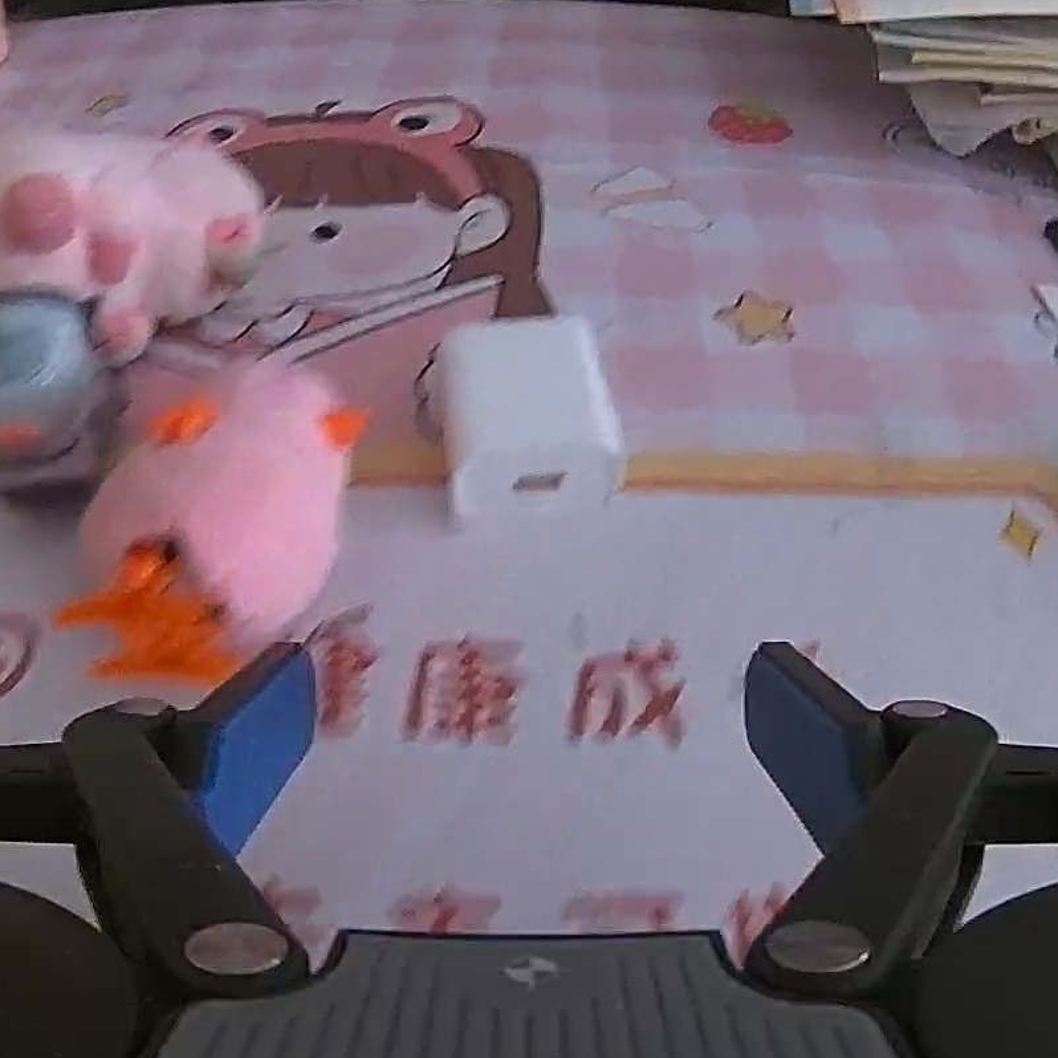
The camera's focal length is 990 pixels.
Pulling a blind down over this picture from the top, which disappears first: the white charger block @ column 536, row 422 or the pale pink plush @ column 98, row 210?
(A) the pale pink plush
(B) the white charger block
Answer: (A)
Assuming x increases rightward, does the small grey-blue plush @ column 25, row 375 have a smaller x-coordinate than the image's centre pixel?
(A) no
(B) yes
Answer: (B)
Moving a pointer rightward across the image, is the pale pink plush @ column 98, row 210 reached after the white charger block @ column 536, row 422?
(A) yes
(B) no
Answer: (B)
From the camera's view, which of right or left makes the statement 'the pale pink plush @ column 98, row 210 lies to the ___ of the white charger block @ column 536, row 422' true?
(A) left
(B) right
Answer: (A)
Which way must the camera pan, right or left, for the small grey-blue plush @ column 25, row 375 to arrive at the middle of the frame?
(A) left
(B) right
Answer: (A)
